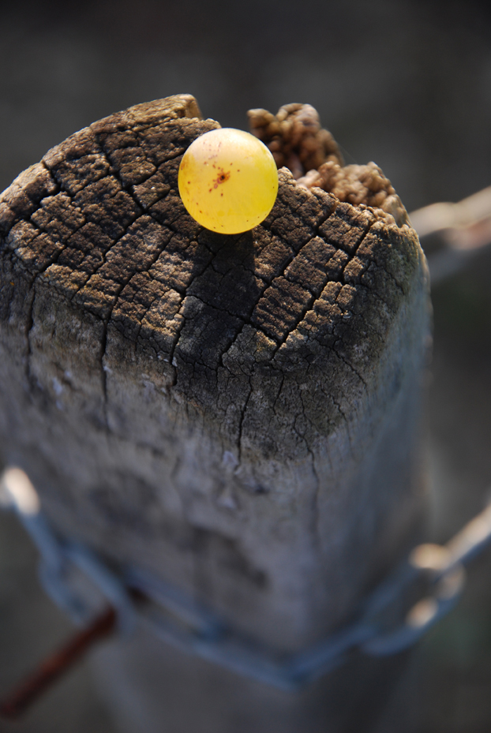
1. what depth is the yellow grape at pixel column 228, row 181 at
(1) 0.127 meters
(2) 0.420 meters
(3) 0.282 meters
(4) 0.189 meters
(1)
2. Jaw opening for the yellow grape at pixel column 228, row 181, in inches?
0.6 inches.
